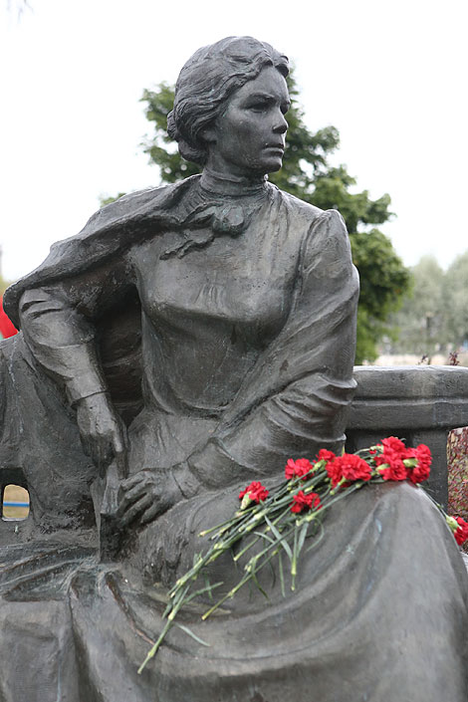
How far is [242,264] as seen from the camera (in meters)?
2.85

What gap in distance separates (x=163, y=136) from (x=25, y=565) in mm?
11449

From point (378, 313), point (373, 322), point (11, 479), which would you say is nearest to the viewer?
point (11, 479)

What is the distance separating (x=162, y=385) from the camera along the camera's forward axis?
3053 mm

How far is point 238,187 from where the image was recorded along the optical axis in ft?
9.66

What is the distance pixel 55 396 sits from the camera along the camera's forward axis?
3.27m

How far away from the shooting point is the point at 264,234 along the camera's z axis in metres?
2.88

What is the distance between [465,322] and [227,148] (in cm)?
2863

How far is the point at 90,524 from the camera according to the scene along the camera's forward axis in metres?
3.30

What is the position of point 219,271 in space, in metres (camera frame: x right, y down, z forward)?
(-0.05, -0.30, 2.87)

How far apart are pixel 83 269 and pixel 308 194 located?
11.6 metres

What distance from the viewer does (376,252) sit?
14.5 m

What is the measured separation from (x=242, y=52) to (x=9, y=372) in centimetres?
162

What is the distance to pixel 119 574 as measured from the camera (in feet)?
9.11

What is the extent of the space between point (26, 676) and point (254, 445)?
1084 mm

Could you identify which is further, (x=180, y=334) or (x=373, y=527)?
(x=180, y=334)

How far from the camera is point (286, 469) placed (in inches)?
100

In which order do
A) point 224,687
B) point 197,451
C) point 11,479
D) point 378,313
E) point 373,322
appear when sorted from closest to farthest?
point 224,687
point 197,451
point 11,479
point 378,313
point 373,322

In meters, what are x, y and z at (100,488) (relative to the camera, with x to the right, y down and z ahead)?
(-0.52, 0.54, 3.02)

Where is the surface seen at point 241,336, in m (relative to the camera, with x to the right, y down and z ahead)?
(0.03, -0.06, 2.85)

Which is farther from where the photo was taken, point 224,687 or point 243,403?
point 243,403

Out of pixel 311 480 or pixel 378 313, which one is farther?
pixel 378 313

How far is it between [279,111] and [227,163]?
0.27 metres
